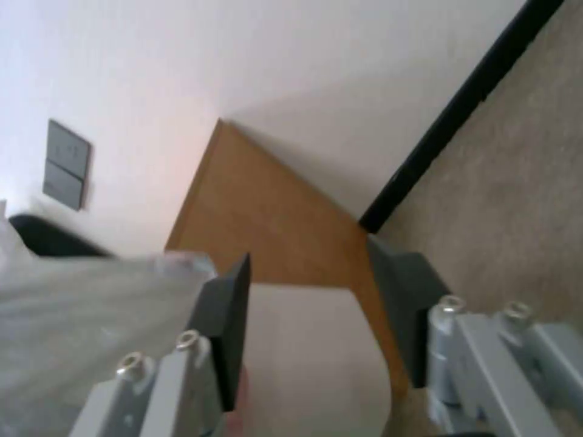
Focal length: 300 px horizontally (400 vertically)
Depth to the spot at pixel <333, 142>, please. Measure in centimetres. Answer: 63.4 cm
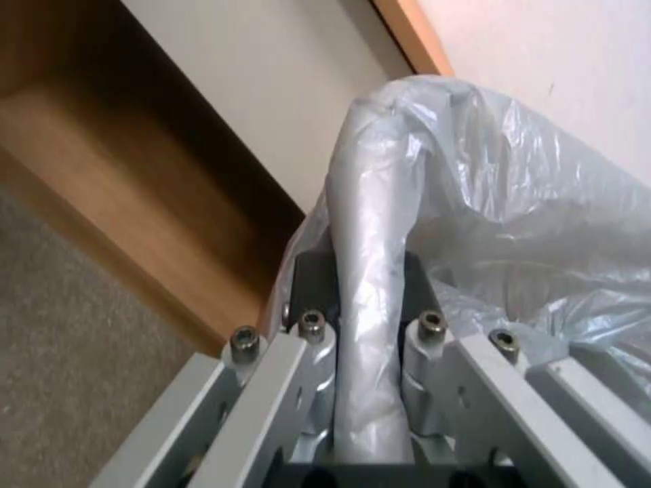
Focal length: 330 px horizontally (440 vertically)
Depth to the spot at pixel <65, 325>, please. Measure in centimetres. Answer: 37.8 cm
